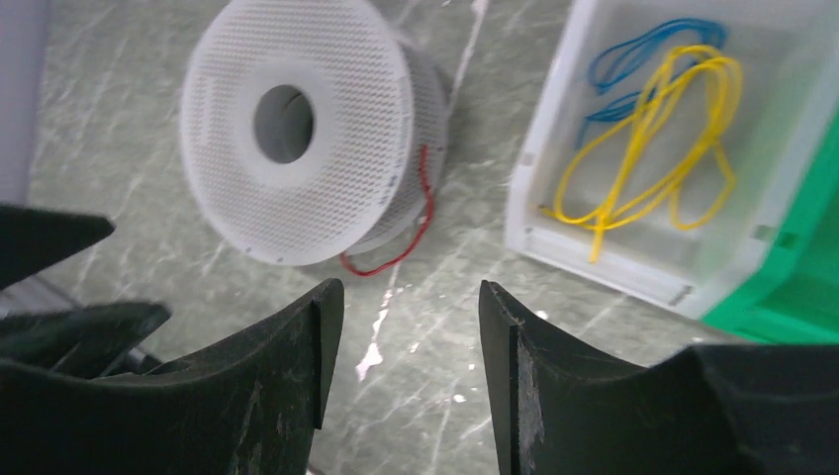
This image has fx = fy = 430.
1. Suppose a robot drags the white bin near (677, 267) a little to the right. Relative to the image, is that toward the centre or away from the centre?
Away from the centre.
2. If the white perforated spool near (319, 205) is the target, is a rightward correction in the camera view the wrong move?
Yes.
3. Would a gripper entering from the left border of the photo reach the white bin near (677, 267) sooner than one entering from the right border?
No.
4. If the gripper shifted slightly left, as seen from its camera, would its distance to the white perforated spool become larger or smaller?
Smaller.
